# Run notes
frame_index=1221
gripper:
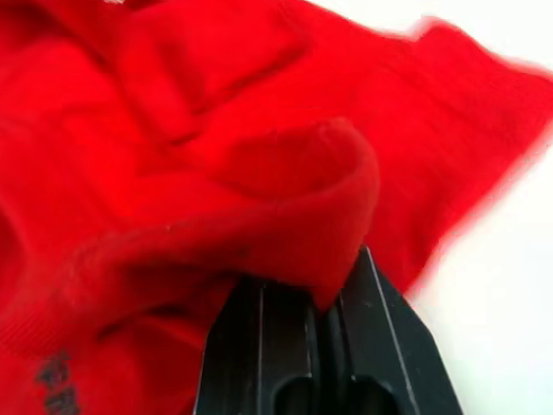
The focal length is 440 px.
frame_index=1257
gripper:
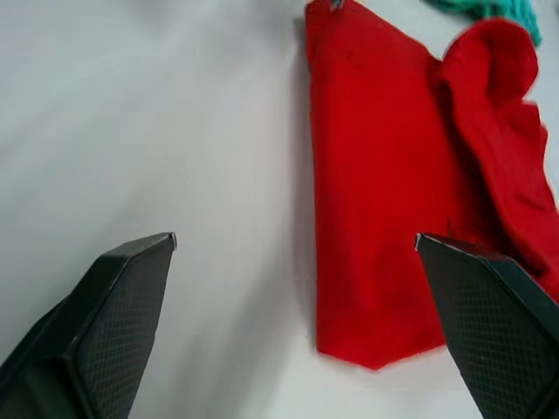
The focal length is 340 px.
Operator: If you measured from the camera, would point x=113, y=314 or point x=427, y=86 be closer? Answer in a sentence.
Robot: Point x=113, y=314 is closer to the camera.
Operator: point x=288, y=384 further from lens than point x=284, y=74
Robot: no
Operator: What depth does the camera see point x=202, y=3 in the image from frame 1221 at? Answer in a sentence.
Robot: It's 0.177 m away.
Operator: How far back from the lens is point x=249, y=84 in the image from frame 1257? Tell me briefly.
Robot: Depth: 0.185 m.
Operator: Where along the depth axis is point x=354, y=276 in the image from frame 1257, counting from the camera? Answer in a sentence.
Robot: Its depth is about 0.137 m.
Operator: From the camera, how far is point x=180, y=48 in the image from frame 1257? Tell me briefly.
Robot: Somewhere near 0.178 m.
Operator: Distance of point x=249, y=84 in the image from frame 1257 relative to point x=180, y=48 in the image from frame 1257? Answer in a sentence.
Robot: That's roughly 0.040 m.
